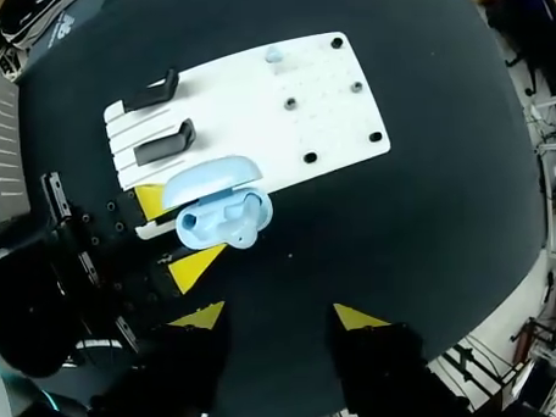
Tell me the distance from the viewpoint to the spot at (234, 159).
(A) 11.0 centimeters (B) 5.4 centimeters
A
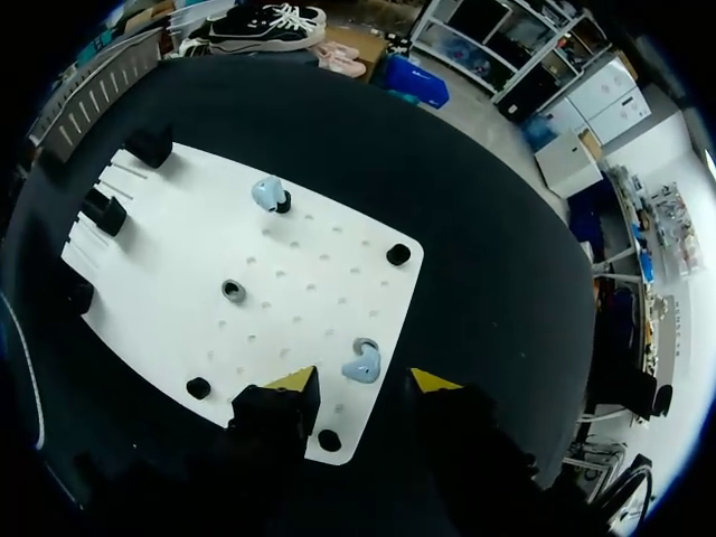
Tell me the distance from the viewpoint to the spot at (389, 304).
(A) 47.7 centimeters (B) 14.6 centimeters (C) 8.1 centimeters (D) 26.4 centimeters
B
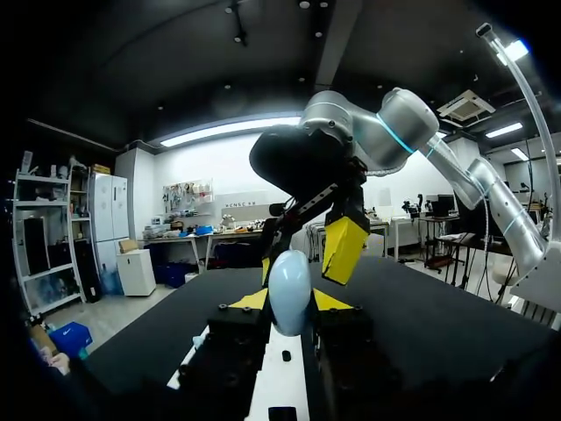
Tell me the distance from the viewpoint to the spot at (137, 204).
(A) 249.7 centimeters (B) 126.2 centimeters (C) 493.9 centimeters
A
